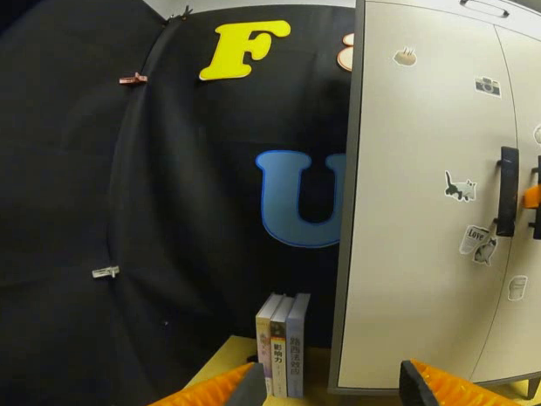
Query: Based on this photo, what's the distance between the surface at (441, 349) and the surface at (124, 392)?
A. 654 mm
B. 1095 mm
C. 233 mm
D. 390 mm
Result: B
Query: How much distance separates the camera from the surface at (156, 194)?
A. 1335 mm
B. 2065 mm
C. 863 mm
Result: C
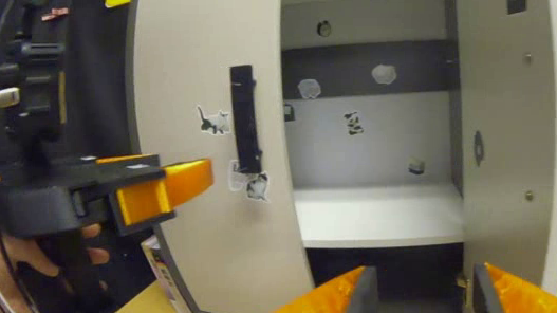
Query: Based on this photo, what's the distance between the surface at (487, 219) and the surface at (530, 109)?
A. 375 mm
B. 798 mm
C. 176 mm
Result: C
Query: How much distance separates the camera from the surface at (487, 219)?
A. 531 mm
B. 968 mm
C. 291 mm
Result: C
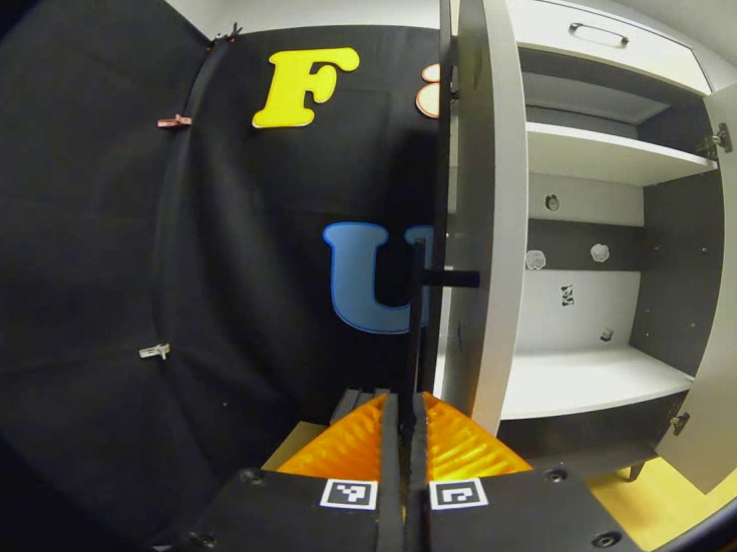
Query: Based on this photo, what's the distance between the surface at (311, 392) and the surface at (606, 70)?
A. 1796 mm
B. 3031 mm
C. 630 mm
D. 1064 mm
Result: D
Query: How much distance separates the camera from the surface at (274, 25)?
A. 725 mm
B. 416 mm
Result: A
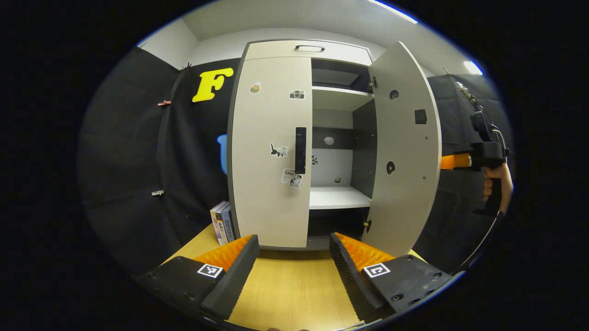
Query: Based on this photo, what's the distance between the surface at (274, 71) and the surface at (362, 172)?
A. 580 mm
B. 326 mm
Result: A
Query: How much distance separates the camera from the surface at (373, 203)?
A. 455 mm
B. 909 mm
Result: A
